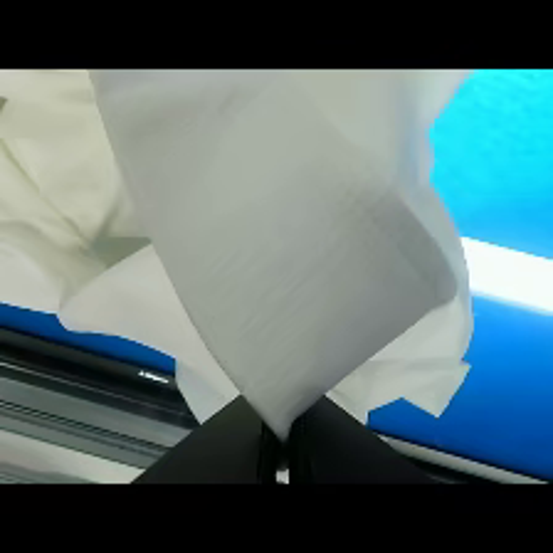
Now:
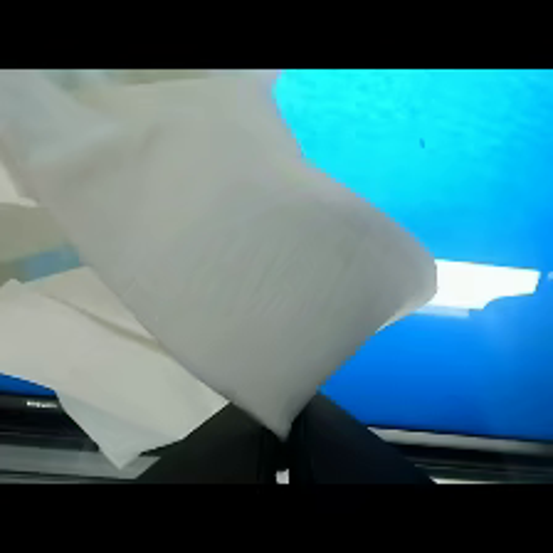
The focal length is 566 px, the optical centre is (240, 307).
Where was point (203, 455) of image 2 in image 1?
on the gripper
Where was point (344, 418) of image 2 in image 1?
on the gripper
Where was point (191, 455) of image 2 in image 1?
on the gripper
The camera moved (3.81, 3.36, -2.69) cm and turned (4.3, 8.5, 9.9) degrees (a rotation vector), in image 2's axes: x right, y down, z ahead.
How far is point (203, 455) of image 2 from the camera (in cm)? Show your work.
Same point in image 1: it moves with the camera, so can't triangulate
Estimated depth ≈ 11.6 cm
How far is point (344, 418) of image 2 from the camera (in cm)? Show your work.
Same point in image 1: it moves with the camera, so can't triangulate
Estimated depth ≈ 14.0 cm
